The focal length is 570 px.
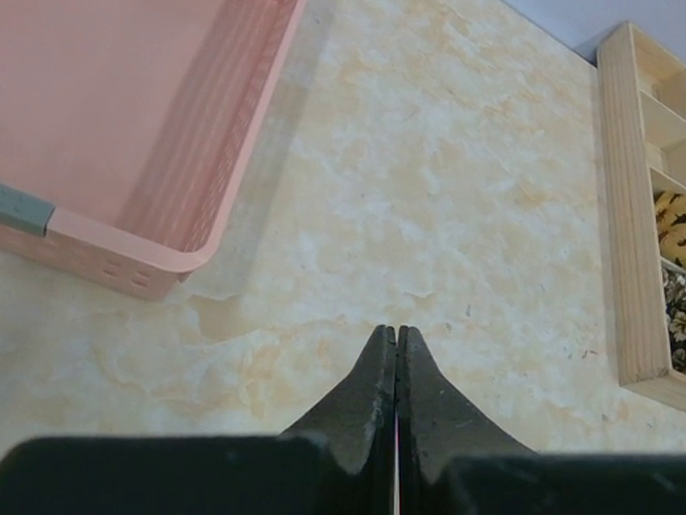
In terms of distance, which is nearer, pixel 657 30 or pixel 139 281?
pixel 139 281

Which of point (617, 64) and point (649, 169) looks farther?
point (617, 64)

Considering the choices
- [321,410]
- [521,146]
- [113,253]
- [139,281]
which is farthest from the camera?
[521,146]

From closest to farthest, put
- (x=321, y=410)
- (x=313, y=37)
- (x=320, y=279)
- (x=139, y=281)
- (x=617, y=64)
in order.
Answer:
(x=321, y=410)
(x=139, y=281)
(x=320, y=279)
(x=313, y=37)
(x=617, y=64)

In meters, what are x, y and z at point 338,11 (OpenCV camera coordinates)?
(-0.003, -0.210, 0.486)

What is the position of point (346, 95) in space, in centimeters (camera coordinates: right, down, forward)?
(0.4, -12.9, 45.2)

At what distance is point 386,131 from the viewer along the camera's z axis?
457 millimetres

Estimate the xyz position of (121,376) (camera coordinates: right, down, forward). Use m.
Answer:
(-0.114, 0.062, 0.302)

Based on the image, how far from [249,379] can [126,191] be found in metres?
0.129

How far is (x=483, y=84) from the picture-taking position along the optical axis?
0.545 metres

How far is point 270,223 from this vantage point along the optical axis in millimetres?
376

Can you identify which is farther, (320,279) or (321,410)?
(320,279)

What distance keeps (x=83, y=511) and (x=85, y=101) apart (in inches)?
14.15

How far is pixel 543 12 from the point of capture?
0.662 m

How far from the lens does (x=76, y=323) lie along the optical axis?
302 millimetres

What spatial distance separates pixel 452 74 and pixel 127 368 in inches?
15.24

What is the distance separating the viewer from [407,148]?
1.516 feet

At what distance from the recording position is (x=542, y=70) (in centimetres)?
60.6

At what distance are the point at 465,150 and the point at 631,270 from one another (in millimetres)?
194

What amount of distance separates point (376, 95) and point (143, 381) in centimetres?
28.9

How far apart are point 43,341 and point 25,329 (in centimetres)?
1.0

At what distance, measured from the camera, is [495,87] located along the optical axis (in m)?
0.552

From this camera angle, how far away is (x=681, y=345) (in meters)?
0.463
